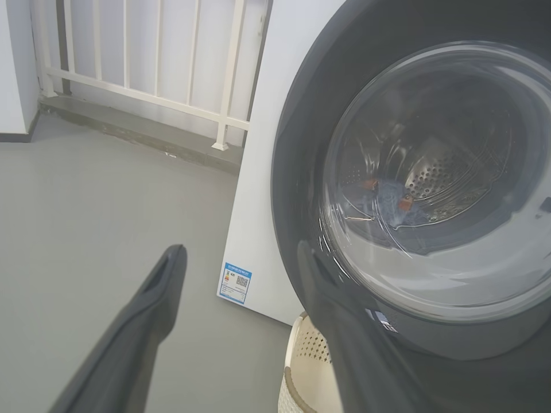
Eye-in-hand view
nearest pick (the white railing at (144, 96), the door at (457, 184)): The door
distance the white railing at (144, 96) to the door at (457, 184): 1240 mm
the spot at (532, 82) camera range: 366 mm
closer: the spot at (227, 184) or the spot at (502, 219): The spot at (502, 219)
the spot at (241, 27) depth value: 1027 mm
